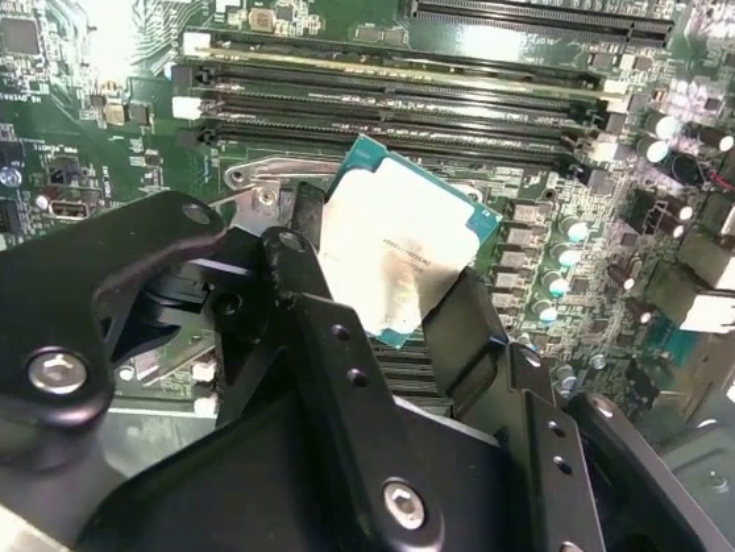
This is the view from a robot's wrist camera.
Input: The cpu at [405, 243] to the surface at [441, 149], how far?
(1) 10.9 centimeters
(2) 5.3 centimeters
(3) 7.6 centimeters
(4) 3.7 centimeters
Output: (3)
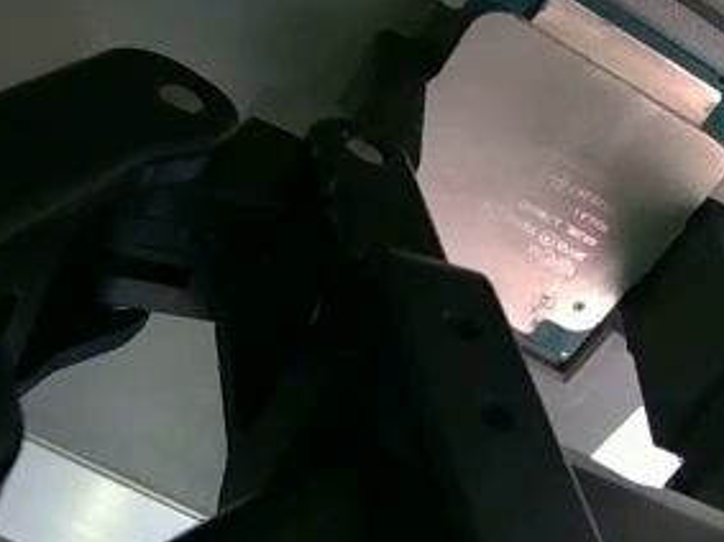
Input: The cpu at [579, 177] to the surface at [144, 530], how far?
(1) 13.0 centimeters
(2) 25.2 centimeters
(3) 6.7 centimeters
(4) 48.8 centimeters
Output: (1)
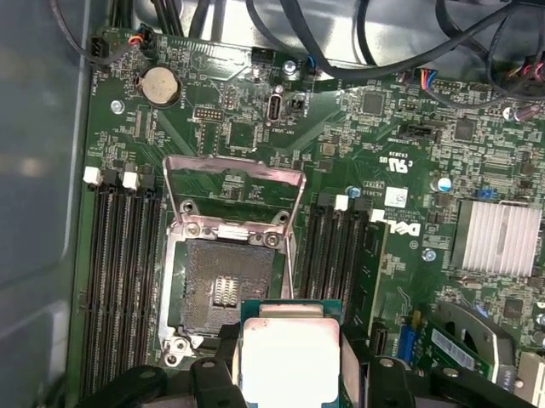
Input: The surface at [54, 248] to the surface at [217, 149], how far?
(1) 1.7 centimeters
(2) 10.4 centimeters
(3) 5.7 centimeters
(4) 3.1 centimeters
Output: (2)
